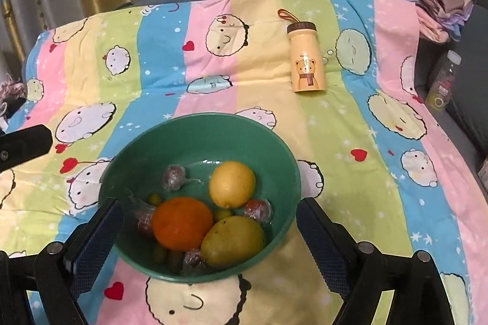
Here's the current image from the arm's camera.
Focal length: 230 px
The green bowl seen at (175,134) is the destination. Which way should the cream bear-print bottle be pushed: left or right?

left

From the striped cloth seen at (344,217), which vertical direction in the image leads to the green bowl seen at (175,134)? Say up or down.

up

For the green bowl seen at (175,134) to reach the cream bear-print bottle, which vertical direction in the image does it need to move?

up

